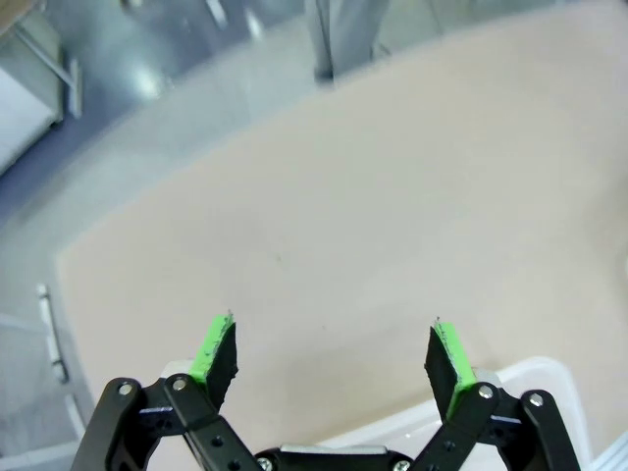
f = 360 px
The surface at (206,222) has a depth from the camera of 43 centimeters.
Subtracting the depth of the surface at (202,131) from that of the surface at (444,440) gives -139 centimeters.
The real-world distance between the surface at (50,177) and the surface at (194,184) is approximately 174 centimeters.
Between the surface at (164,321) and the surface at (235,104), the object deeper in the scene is the surface at (235,104).
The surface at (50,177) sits 157 centimeters from the camera.
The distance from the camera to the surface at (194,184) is 44 centimeters.
